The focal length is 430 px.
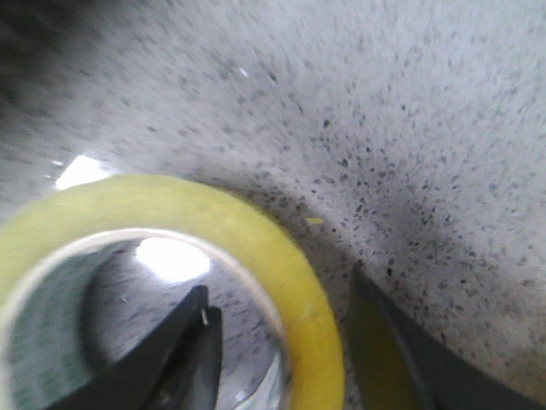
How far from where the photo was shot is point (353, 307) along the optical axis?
10.7cm

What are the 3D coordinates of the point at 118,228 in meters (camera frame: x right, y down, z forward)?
(-0.042, 0.006, 0.118)

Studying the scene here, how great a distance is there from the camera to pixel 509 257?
0.168 meters

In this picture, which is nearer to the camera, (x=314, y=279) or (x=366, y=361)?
(x=366, y=361)

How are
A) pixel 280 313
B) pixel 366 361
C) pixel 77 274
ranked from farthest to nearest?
pixel 77 274
pixel 280 313
pixel 366 361

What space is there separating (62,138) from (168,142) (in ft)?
0.131

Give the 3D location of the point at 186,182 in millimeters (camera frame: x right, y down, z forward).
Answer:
(-24, -6, 120)

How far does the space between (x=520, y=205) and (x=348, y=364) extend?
0.296 feet

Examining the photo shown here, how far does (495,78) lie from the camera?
167 mm

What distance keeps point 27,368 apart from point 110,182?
0.062 metres

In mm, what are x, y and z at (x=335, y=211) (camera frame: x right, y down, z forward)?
(24, 2, 167)

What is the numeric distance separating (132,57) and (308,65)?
2.63 inches

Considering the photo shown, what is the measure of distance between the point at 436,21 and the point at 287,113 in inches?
2.62

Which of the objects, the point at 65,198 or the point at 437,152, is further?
the point at 437,152

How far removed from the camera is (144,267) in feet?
0.546

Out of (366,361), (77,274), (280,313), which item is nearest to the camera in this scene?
(366,361)

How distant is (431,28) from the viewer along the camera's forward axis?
165 millimetres

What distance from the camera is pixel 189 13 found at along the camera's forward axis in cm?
16.3

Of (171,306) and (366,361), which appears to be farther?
(171,306)

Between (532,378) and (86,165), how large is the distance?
18.9 cm

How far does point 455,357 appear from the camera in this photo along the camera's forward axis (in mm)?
77

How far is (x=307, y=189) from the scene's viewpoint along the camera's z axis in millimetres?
167

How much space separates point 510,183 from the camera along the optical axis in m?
0.168
